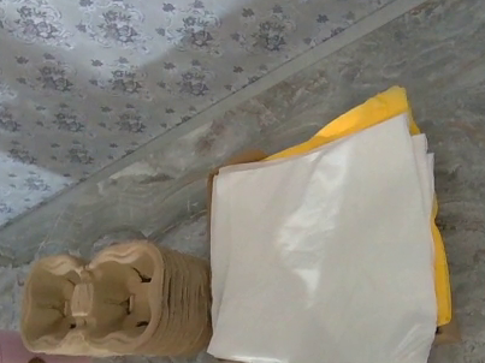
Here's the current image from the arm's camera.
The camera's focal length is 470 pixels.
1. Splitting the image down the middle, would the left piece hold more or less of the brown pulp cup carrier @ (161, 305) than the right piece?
more
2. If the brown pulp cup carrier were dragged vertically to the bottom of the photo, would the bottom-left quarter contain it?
yes
